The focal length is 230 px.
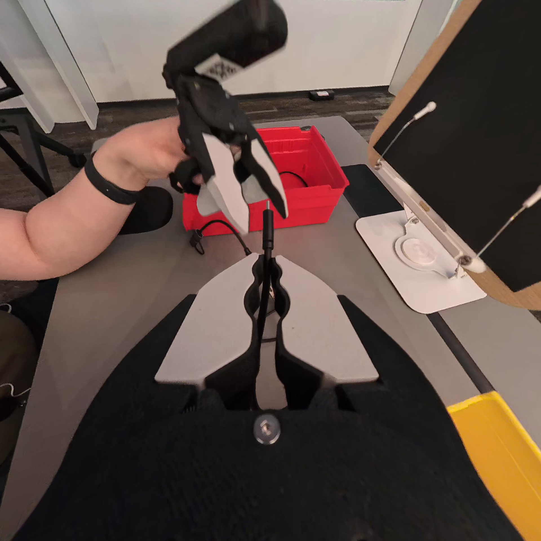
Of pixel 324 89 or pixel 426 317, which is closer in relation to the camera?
pixel 426 317

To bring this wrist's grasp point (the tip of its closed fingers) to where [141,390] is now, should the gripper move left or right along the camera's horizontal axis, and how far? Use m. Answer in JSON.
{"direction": "left", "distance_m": 0.033}

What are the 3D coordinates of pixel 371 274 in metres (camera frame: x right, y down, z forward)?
(0.186, 0.006, 0.416)

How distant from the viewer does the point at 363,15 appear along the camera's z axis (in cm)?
227.3

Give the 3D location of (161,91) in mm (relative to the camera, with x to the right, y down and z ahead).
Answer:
(-1099, -1797, 2278)

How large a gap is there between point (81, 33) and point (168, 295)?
2.817 metres

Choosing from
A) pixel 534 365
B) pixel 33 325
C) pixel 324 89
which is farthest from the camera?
pixel 324 89

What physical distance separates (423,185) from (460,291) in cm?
21.4

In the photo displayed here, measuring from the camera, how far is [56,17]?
1.756 meters

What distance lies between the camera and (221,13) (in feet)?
0.565

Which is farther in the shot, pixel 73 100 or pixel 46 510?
pixel 73 100

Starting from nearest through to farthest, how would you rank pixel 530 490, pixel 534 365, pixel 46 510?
pixel 46 510
pixel 530 490
pixel 534 365

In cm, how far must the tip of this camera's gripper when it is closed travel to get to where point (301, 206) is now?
30.1

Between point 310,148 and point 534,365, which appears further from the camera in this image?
point 310,148

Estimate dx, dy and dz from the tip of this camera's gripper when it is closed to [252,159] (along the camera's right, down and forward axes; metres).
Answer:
(-0.018, -0.114, 0.101)

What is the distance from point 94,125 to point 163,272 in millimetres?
2544

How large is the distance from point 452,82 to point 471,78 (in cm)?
2.1

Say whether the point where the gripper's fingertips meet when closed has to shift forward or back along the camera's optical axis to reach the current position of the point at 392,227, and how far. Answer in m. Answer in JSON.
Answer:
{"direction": "forward", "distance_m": 0.334}

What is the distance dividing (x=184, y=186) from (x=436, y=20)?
3.526 metres

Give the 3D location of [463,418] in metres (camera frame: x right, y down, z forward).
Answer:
(0.215, 0.165, 0.253)

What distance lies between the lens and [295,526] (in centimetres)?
3.8

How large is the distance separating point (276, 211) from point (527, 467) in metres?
0.420

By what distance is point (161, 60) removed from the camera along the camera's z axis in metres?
2.100

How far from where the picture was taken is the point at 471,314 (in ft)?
1.245

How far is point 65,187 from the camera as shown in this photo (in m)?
0.289

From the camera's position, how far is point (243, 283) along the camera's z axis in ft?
0.338

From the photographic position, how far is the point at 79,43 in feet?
6.202
